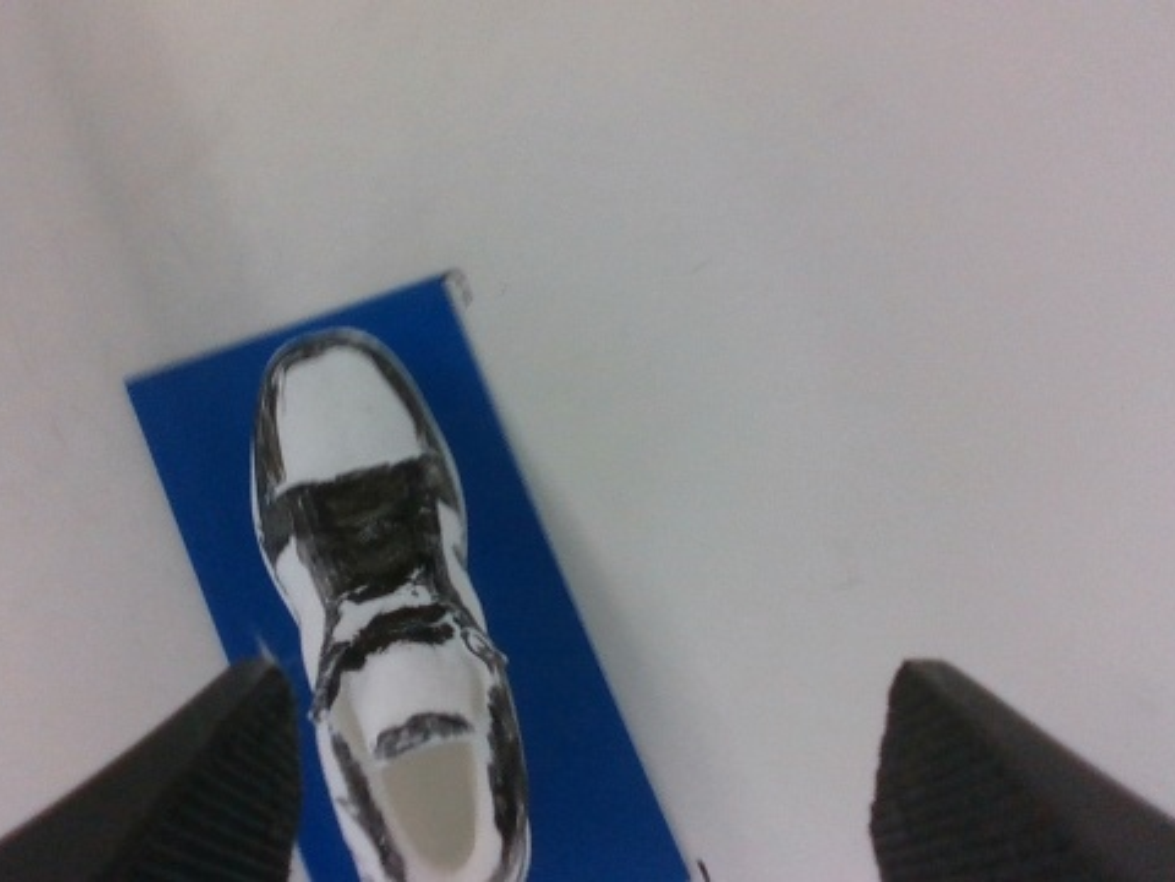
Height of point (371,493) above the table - 58 mm.
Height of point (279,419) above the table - 49 mm.
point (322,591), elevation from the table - 59 mm.
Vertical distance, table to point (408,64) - 0 mm.
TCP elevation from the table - 195 mm.
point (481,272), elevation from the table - 0 mm.
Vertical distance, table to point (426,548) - 57 mm.
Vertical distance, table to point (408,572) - 62 mm.
